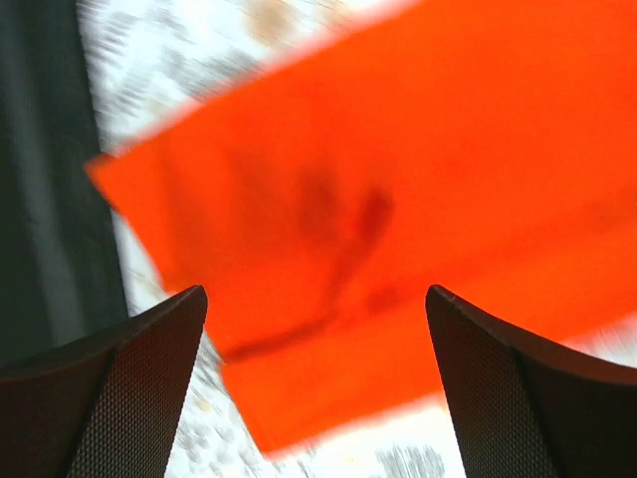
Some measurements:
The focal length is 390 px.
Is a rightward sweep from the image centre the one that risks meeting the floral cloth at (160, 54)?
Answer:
no
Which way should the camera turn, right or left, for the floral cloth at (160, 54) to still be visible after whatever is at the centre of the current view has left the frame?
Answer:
left
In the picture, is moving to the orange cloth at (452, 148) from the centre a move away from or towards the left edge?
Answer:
away from
